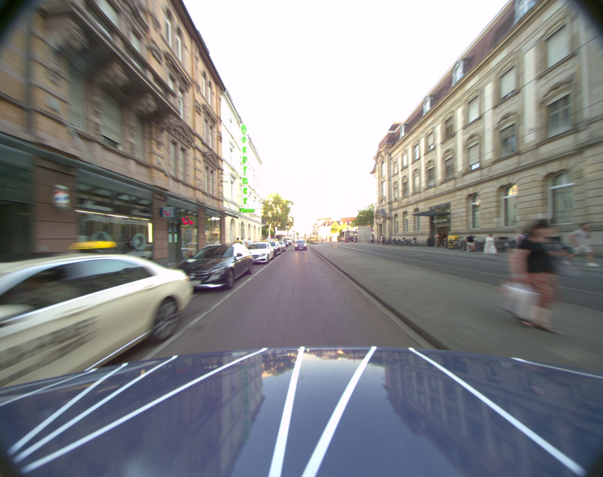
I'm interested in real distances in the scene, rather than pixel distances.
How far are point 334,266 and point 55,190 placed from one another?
416 inches

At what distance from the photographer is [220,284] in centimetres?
635

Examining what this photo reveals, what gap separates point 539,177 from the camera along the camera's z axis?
14.9 meters

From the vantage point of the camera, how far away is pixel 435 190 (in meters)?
26.5

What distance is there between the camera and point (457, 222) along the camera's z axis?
22.9 m

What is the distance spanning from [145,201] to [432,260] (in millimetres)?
16199

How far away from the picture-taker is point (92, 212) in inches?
281

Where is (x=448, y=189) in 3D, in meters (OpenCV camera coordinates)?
(16.58, -5.84, 24.05)

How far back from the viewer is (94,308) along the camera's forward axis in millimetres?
2455

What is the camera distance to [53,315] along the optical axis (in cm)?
204

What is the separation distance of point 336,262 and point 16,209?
12066mm

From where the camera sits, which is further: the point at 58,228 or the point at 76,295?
the point at 58,228

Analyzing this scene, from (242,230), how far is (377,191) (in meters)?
31.0

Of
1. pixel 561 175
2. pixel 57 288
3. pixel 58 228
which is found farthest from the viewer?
pixel 561 175

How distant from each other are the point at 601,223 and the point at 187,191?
23.6m

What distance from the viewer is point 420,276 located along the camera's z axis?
7529 millimetres

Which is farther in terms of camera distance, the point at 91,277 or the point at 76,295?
the point at 91,277

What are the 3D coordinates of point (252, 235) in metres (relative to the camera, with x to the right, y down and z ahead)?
(-7.44, -0.72, 31.03)

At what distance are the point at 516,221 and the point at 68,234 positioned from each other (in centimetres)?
2701

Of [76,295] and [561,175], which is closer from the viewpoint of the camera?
[76,295]

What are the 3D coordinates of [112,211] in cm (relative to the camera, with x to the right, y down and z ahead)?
(-711, -110, 789)

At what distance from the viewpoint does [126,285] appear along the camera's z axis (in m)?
3.18

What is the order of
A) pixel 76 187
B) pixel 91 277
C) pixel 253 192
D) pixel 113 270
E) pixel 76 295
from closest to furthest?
pixel 76 295
pixel 91 277
pixel 113 270
pixel 76 187
pixel 253 192
